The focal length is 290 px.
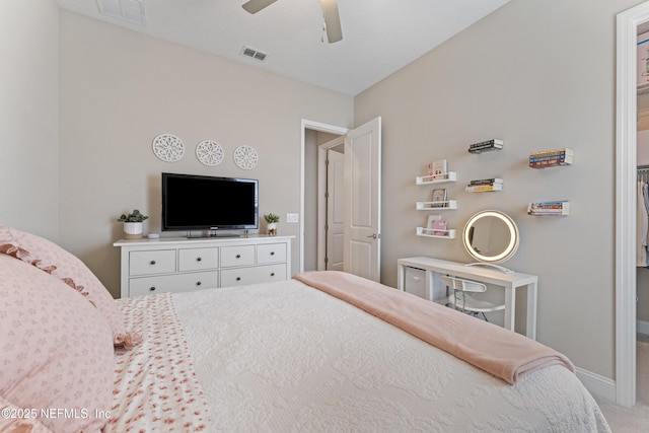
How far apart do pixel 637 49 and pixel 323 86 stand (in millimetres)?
2814

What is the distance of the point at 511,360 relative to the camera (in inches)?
33.6

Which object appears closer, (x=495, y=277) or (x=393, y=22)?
(x=495, y=277)

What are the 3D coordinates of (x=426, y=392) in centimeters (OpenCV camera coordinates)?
(27, 47, 76)

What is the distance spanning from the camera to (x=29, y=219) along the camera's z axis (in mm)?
1843

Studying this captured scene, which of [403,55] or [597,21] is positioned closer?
[597,21]

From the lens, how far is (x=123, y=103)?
8.65 ft

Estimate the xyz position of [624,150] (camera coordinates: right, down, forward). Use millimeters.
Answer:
(1790, -394, 1709)

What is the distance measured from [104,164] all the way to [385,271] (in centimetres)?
306

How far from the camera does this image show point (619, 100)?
173cm

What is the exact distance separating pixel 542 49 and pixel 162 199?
10.8ft

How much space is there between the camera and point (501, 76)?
233 centimetres

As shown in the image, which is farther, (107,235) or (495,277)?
(107,235)

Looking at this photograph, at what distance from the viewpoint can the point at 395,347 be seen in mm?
1008

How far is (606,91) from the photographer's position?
179 centimetres

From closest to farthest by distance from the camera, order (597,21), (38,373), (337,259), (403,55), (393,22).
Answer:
(38,373) → (597,21) → (393,22) → (403,55) → (337,259)

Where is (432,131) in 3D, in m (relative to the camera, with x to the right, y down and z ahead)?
(1.09, -0.86, 2.90)

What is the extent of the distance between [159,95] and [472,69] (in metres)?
2.93

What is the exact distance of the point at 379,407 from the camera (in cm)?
71

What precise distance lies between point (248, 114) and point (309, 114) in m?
0.79

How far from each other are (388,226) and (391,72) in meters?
1.81

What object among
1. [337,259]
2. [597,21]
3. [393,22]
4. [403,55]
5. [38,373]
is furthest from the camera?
[337,259]

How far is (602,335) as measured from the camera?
5.90 ft
